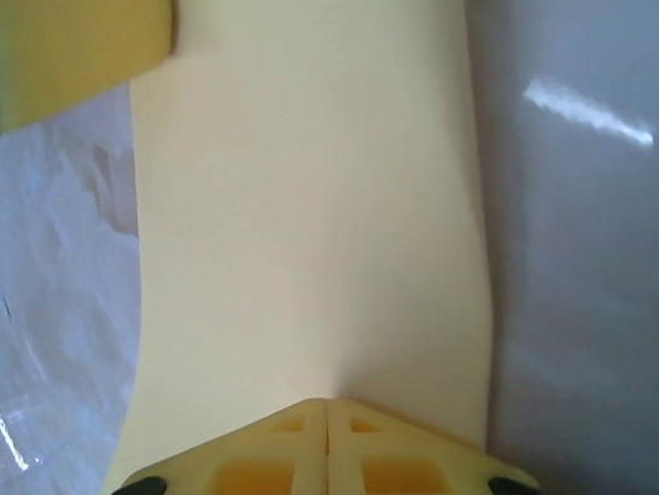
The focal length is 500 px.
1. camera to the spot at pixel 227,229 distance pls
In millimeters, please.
105 millimeters
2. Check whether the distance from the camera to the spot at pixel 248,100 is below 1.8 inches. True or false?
false
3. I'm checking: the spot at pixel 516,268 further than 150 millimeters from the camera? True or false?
false
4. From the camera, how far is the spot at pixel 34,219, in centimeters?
17.3 centimeters
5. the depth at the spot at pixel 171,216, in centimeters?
11.7 centimeters
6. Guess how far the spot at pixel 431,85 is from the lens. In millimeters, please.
70 millimeters
